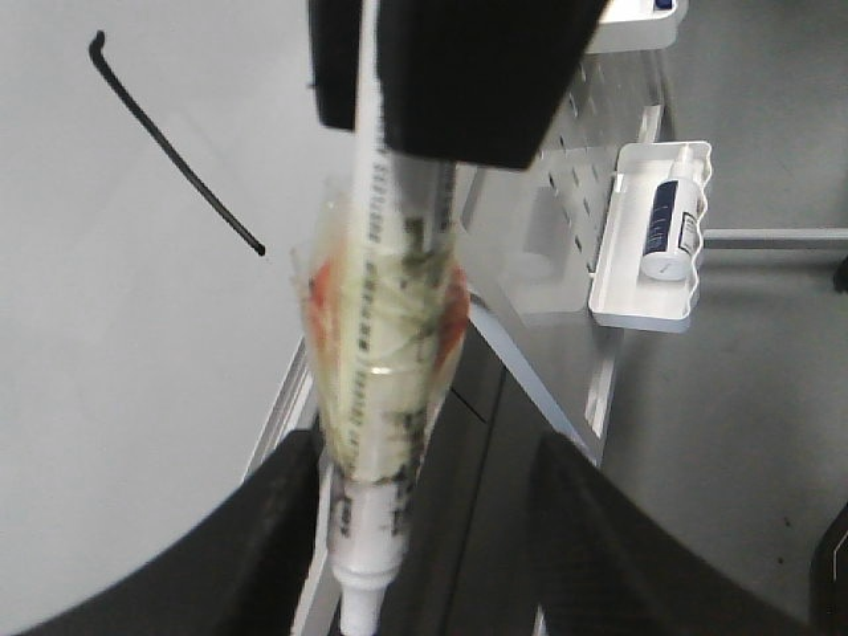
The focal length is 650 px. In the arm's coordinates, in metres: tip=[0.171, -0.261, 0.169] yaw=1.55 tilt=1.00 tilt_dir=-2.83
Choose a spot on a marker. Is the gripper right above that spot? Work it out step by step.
Marker: pixel (383, 398)
Where the gripper would land: (422, 477)
Error right in the picture ≈ 0.003 m
Error up in the picture ≈ 0.006 m
Picture right, in the arm's axes = (cos(yaw), sin(yaw)) = (cos(1.55), sin(1.55)) = (0.021, 1.000)
Picture up, in the arm's axes = (-sin(yaw), cos(yaw)) = (-1.000, 0.021)
Move = error right × picture right + error up × picture up = 0.003 × (0.021, 1.000) + 0.006 × (-1.000, 0.021) = (-0.006, 0.003) m
New position = tip + move = (0.171, -0.261) + (-0.006, 0.003) = (0.165, -0.258) m
Length of the move = √((-0.006)² + 0.003²) = 0.007 m
Lined up (within 0.02 m)? 0.007 < 0.02, so yes
